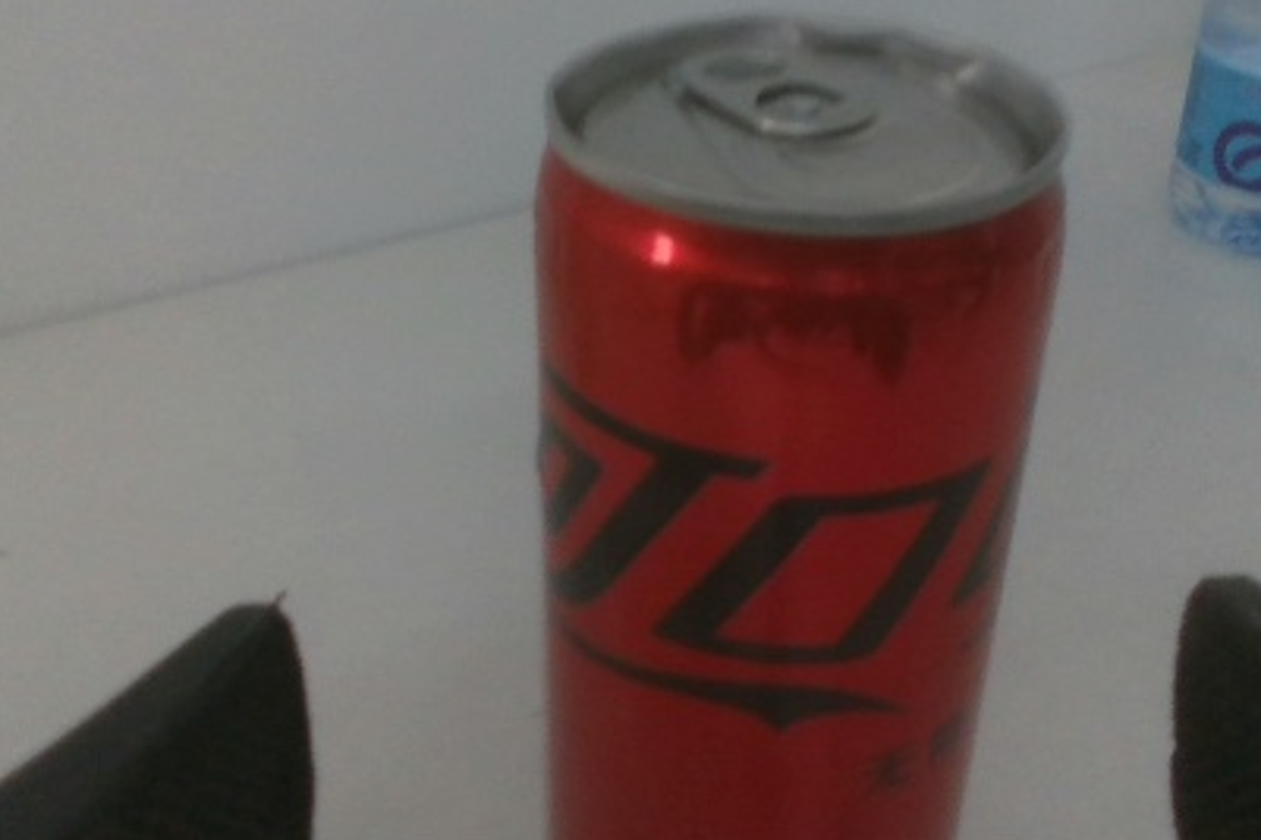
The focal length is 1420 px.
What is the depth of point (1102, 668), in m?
0.295
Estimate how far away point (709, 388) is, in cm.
16.0
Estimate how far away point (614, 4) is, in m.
0.473
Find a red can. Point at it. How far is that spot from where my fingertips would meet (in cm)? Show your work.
Where the fingertips would meet: pixel (748, 683), depth ≈ 11.9 cm
Red can: pixel (784, 492), depth ≈ 16.3 cm
Forward = object depth - fingertip depth = 16.3 - 11.9 = 4.4 cm
Right of the fingertips ≈ 0.6 cm
Down from the fingertips ≈ -1.1 cm
Total distance = √(forward² + right² + down²) = √(4.4² + 0.6² + (-1.1)²) = 4.6 cm
